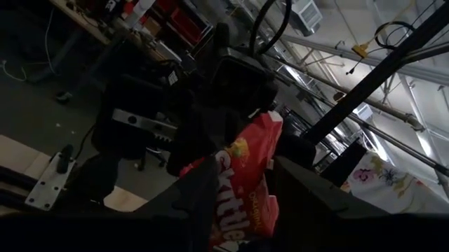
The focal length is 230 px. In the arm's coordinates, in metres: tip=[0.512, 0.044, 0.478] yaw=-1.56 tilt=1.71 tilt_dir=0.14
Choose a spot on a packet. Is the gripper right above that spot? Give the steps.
Packet: at (241, 189)
Going straight down, the gripper lands at: (247, 167)
Gap right in the picture ≈ 0.003 m
Gap up in the picture ≈ -0.009 m
Picture right, in the arm's axes = (cos(yaw), sin(yaw)) = (cos(-1.56), sin(-1.56)) = (0.011, -1.000)
Picture up, in the arm's axes = (-sin(yaw), cos(yaw)) = (1.000, 0.011)
Move = gap right × picture right + gap up × picture up = 0.003 × (0.011, -1.000) + (-0.009) × (1.000, 0.011) = (-0.009, -0.003) m
Goal = tip + move = (0.512, 0.044) + (-0.009, -0.003) = (0.503, 0.041) m
Distance to move = √((-0.009)² + (-0.003)²) = 0.009 m
Lined up (within 0.02 m)? 0.009 < 0.02, so yes
